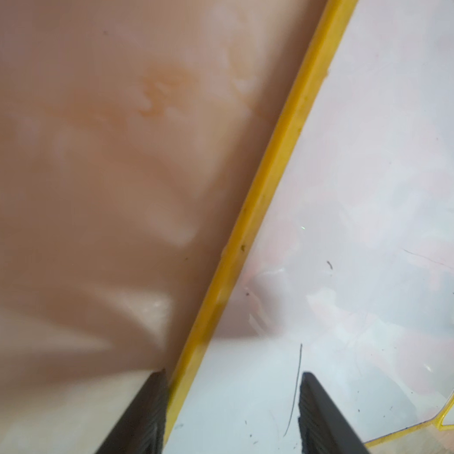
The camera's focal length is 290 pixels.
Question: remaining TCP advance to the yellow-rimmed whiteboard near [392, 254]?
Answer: Roughly 5.0 centimetres.

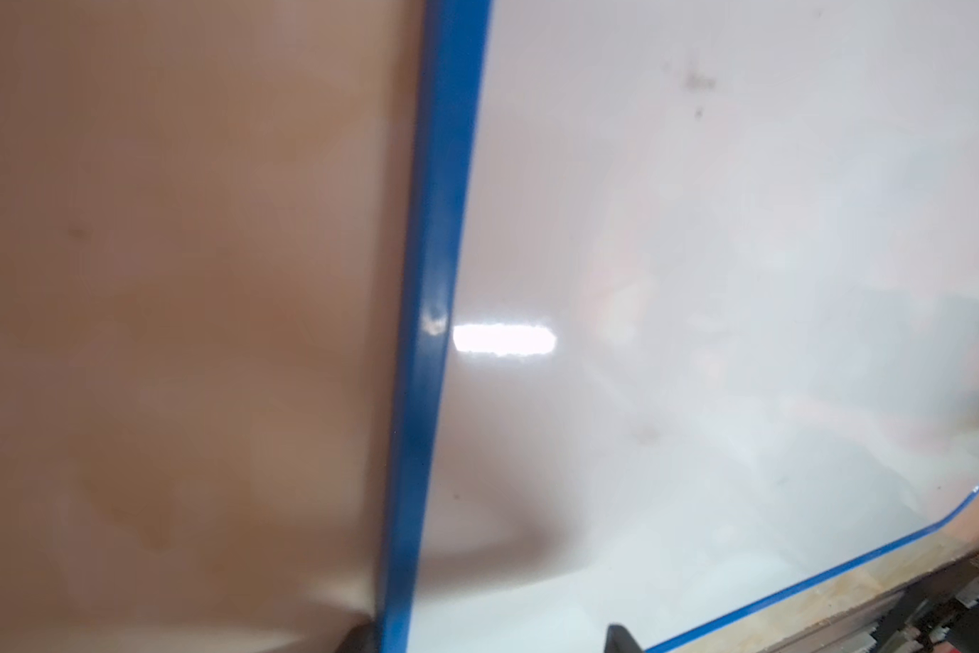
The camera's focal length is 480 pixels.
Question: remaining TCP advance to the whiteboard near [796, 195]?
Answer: Roughly 1.9 centimetres.

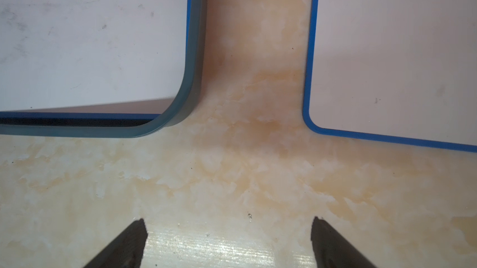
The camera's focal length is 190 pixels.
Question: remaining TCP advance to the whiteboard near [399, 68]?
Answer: Roughly 13.0 centimetres.

